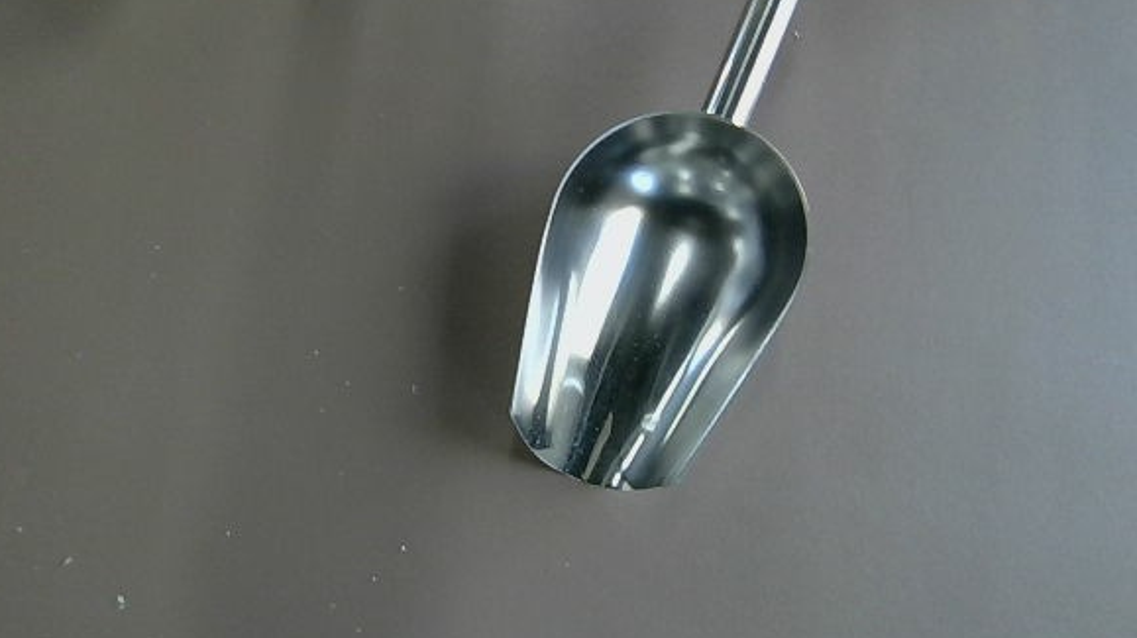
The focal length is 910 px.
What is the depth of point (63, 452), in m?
0.369
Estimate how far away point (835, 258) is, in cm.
37.7
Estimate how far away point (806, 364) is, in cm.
37.0
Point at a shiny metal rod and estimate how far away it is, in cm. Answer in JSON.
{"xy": [764, 24], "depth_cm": 34.3}
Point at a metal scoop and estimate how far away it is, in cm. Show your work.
Pixel: (672, 258)
Edge pixels: (599, 140), (806, 243)
Size in pixels = sqrt((806 - 599)^2 + (243 - 140)^2) = 231 px
Actual size: about 8.6 cm
Depth = focal length * actual size / size in pixels = 910 * 8.6 / 231 = 33.9 cm
